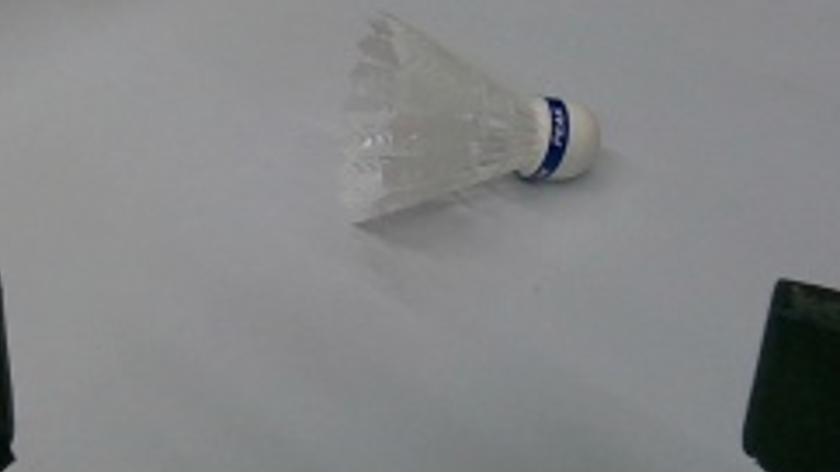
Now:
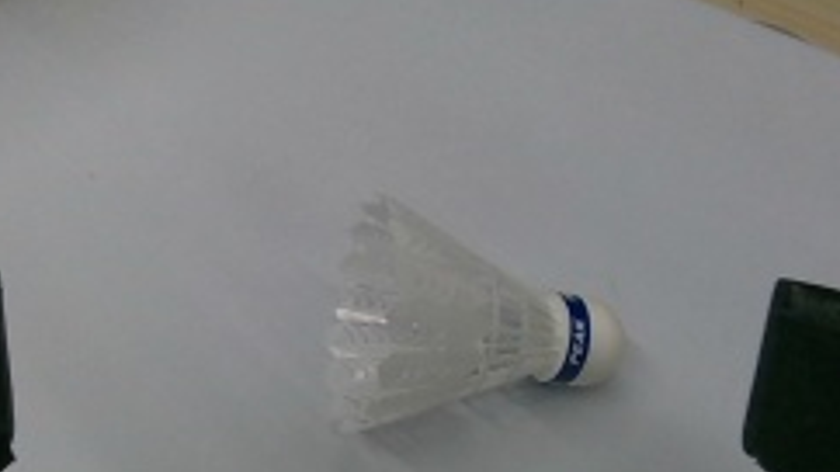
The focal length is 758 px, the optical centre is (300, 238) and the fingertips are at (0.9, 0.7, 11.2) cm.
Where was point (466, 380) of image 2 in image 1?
[460, 174]
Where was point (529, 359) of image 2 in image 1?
[515, 157]
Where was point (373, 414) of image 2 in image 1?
[378, 206]
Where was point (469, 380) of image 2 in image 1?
[462, 174]
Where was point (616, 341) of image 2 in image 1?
[593, 135]
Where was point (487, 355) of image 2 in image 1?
[478, 154]
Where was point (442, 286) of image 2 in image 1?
[434, 92]
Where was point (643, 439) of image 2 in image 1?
[628, 214]
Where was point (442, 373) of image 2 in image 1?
[438, 170]
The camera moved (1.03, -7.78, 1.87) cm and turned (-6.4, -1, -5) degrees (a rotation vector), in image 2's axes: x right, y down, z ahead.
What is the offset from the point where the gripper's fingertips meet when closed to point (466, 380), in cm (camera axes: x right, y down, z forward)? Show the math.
In image 1: (460, 174)
Lens distortion: small
With the camera's turn undone = (460, 174) rotated by (6.4, 1, 5) degrees = (485, 102)
Shift in y = 102 - 380 = -278 px
Pixels from centre = 102 - 238 = -136 px
Depth = (focal length * move down - pixels from centre * move ahead) / shift = (758 * (-7.78) - (-136) * 1.87) / (-278) = (-5897.24 - (-254.32)) / (-278) = -5642.92 / (-278) = 20.3 cm
Right of the camera = (x - centre x) * depth / focal length = (466 - 300) * 20.3 / 758 = 4.4 cm
Down from the camera = (y - centre y) * depth / focal length = (380 - 238) * 20.3 / 758 = 3.8 cm
From the fingertips = (right, down, depth) - fingertips = (4.4, 3.8, 20.3) - (0.9, 0.7, 11.2) = (3.5, 3.1, 9.1) cm
Between the fingers? no
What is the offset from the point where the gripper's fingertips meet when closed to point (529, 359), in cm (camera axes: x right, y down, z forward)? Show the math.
In image 1: (515, 157)
Lens distortion: small
With the camera's turn undone = (515, 157) rotated by (6.4, 1, 5) degrees = (543, 90)
Shift in y = 90 - 359 = -269 px
Pixels from centre = 90 - 238 = -148 px
Depth = (focal length * move down - pixels from centre * move ahead) / shift = (758 * (-7.78) - (-148) * 1.87) / (-269) = (-5897.24 - (-276.76)) / (-269) = -5620.48 / (-269) = 20.9 cm
Right of the camera = (x - centre x) * depth / focal length = (529 - 300) * 20.9 / 758 = 6.3 cm
Down from the camera = (y - centre y) * depth / focal length = (359 - 238) * 20.9 / 758 = 3.3 cm
From the fingertips = (right, down, depth) - fingertips = (6.3, 3.3, 20.9) - (0.9, 0.7, 11.2) = (5.4, 2.6, 9.7) cm
Between the fingers? no
